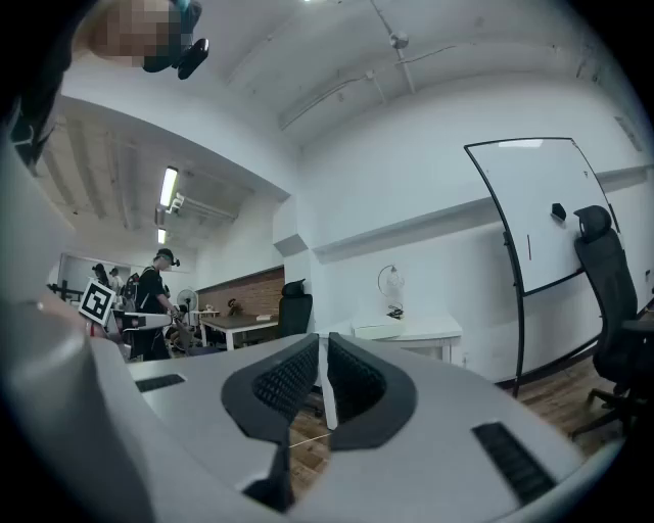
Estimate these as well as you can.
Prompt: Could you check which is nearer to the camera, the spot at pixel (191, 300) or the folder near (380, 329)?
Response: The folder near (380, 329).

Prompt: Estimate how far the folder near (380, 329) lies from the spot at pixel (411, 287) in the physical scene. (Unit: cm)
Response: 69.3 cm.

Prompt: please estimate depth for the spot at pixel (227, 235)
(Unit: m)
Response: 3.220 m.

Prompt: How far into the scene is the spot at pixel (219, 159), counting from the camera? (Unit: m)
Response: 1.061 m.

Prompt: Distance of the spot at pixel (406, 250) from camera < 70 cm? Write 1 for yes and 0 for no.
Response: 0

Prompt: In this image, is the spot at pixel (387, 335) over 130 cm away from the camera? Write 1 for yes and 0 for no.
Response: 0

